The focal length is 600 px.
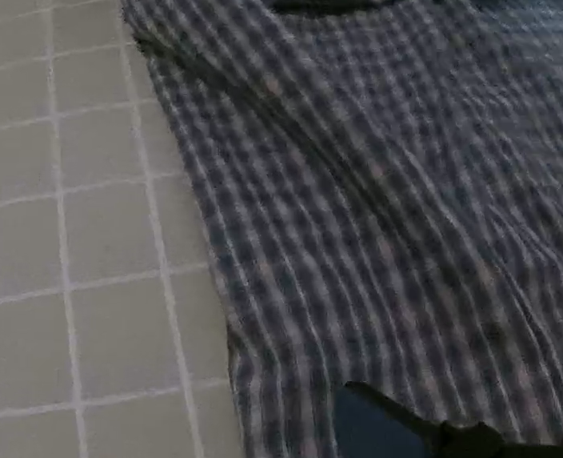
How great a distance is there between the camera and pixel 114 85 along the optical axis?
10.98 inches

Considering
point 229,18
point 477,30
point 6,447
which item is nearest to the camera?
point 6,447

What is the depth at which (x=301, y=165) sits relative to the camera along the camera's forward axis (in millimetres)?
241

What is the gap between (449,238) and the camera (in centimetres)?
22.4

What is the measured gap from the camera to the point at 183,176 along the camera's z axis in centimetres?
25.1

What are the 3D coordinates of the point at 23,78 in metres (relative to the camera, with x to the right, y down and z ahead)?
(-0.128, -0.078, 0.277)

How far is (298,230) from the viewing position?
0.229 m

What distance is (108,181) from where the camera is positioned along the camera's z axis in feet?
0.806

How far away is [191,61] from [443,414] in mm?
182

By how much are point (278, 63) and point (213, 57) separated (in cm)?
3.2

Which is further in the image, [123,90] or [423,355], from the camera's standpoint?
[123,90]

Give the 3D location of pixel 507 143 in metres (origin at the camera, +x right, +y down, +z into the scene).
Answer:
(0.110, -0.040, 0.272)

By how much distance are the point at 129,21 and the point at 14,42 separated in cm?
6.7

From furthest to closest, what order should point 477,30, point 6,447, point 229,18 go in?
1. point 477,30
2. point 229,18
3. point 6,447

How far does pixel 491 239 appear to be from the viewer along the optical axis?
0.235 metres

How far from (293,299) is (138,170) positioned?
8.9cm

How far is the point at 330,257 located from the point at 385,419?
113 millimetres

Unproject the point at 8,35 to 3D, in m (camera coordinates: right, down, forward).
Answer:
(-0.147, -0.110, 0.297)

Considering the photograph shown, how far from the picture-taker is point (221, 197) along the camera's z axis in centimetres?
23.4

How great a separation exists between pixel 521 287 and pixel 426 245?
0.145 ft

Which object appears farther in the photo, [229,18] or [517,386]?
[229,18]

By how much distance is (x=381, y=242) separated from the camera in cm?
22.8

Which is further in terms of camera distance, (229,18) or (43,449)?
(229,18)
